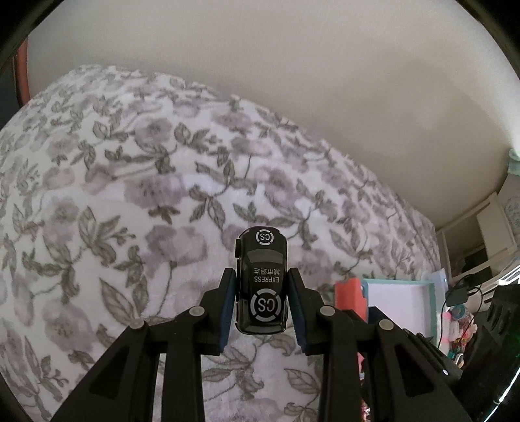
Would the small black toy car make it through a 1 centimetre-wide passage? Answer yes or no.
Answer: No
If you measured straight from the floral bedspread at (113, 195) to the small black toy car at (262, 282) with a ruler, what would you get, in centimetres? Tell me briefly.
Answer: Roughly 19.7 centimetres.
